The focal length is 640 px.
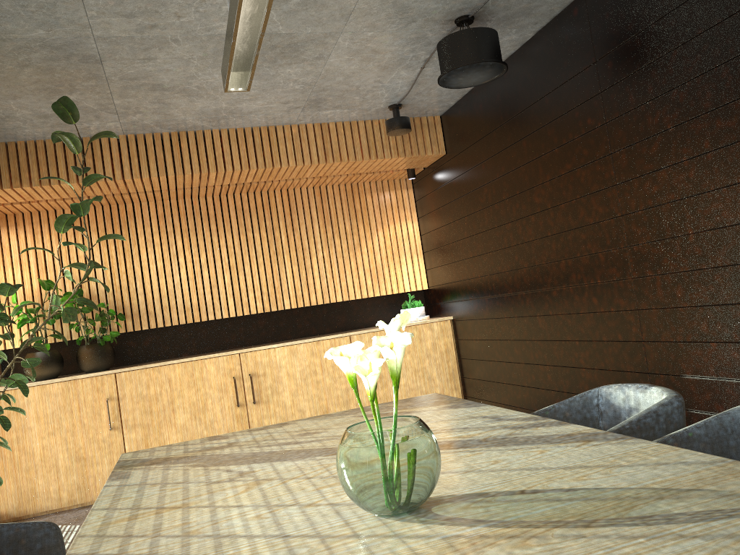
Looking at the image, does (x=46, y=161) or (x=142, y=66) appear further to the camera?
(x=46, y=161)

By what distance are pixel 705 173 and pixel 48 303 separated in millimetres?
6309

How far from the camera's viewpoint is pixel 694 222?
384 centimetres

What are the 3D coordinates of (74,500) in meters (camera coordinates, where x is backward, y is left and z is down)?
(-6.22, 2.87, 2.16)

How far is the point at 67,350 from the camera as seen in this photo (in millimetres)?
7060

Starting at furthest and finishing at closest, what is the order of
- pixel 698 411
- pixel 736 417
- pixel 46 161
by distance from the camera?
pixel 46 161 > pixel 698 411 > pixel 736 417

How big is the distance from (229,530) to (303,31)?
11.9ft

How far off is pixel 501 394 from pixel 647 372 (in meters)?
2.27

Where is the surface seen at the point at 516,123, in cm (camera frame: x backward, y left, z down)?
(-561, -128, -134)

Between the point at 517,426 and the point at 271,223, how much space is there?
5.42m

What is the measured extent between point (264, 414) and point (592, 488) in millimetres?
5422

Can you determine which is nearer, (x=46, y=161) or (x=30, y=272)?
(x=46, y=161)

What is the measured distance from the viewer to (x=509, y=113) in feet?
18.7

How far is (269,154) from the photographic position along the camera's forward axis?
257 inches

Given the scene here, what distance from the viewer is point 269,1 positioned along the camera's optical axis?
2798 mm

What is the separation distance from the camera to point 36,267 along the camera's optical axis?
6867mm

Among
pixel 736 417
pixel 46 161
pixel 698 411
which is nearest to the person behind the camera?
pixel 736 417

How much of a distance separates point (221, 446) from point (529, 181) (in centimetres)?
357

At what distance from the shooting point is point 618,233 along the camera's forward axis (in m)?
4.50

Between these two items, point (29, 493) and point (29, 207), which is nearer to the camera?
point (29, 493)

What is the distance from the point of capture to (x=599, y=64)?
4.47 m

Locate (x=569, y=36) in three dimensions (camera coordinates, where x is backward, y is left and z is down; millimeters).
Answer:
(-4745, -1479, -1784)

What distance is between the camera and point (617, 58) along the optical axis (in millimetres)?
4292
